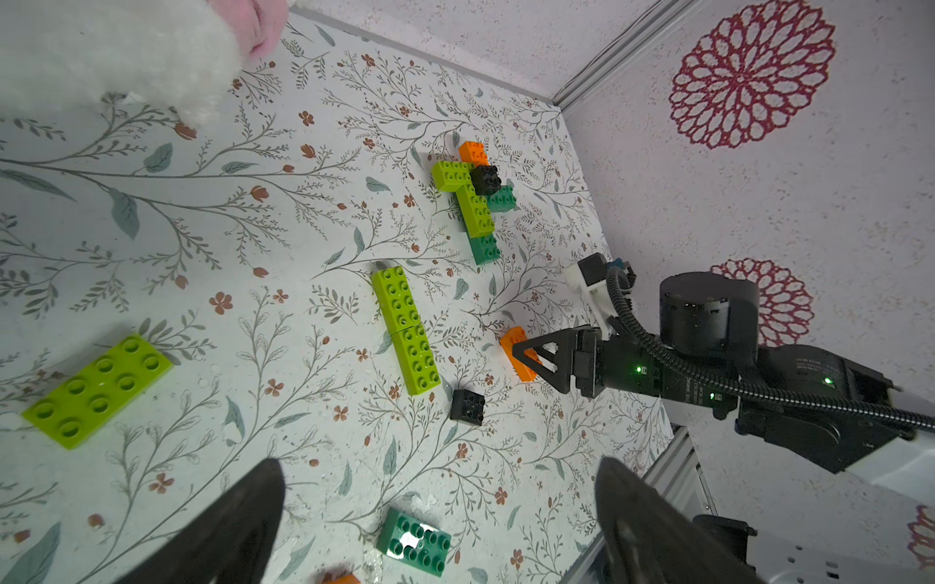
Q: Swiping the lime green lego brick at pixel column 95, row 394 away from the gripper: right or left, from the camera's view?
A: left
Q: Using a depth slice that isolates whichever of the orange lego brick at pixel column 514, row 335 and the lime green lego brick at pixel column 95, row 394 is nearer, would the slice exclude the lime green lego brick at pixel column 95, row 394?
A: no
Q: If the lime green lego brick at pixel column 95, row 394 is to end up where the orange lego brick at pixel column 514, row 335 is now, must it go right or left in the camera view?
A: right
